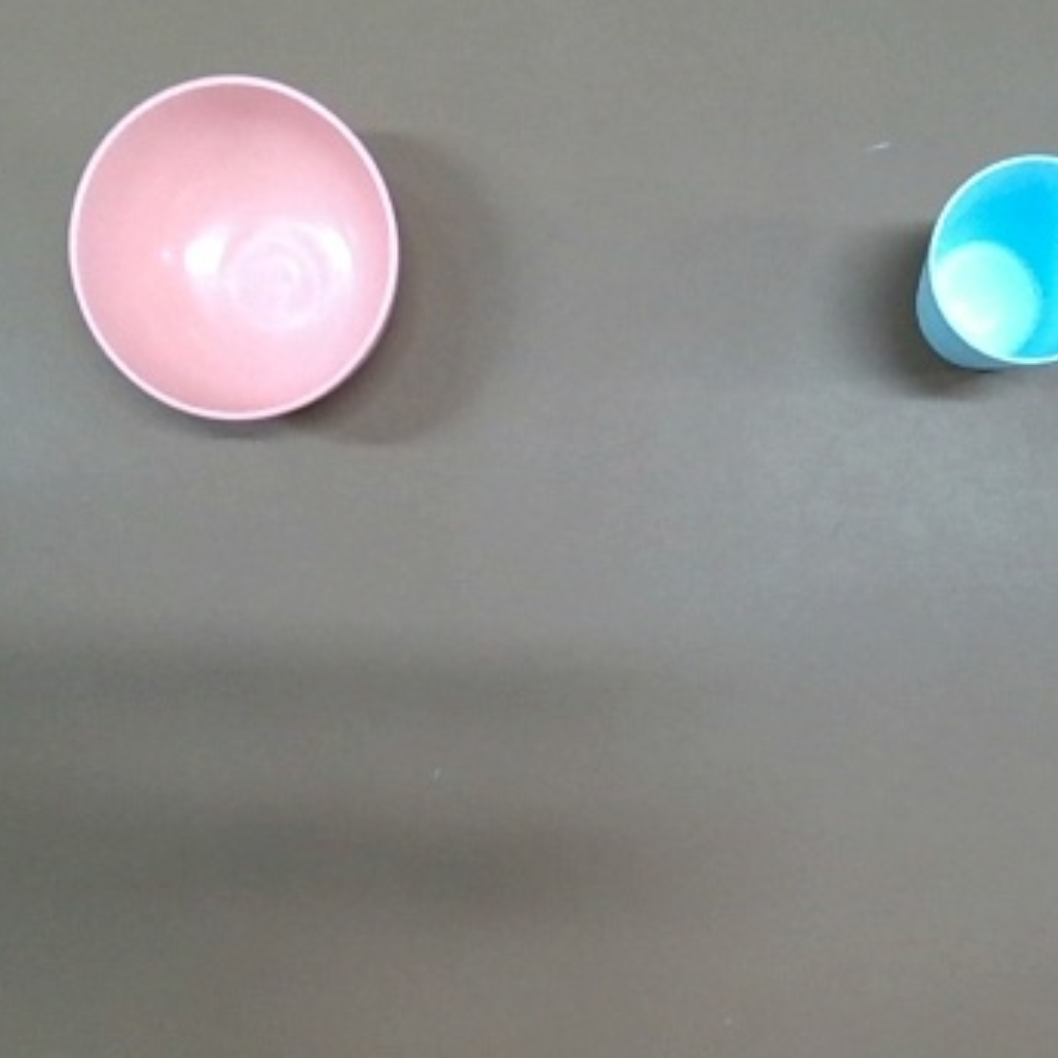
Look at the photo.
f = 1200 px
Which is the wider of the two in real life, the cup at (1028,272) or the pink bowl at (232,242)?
The pink bowl
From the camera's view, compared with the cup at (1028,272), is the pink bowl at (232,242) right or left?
Left
